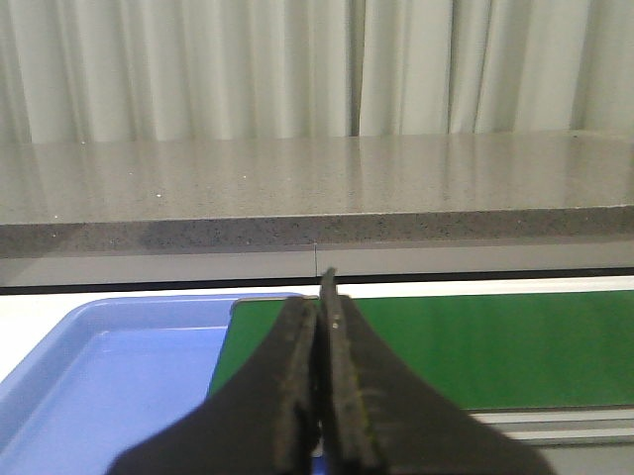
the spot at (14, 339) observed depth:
51.7 cm.
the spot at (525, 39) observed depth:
117.5 cm.
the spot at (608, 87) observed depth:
122.1 cm.
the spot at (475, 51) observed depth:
115.4 cm.
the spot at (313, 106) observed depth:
121.8 cm.
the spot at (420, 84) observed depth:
119.0 cm.
